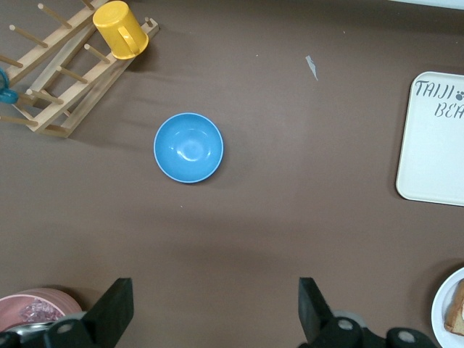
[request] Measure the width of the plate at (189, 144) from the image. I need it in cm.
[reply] The real-world width of the plate at (189, 144) is close to 13.4cm.
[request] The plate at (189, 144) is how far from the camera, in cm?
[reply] The depth of the plate at (189, 144) is 57.4cm.
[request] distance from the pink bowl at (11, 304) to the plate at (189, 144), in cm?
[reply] The straight-line distance between the pink bowl at (11, 304) and the plate at (189, 144) is 47.3cm.
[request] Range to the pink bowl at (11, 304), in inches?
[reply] In camera coordinates, the pink bowl at (11, 304) has a depth of 21.8in.
